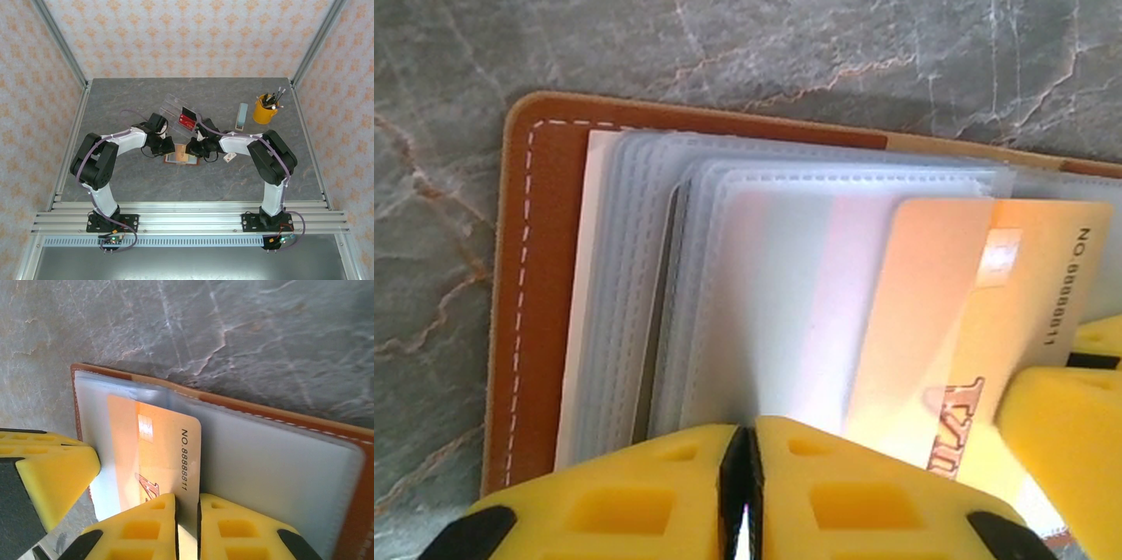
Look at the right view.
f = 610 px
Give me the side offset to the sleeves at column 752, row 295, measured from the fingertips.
0.2 cm right

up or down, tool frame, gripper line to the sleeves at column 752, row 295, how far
2.7 cm up

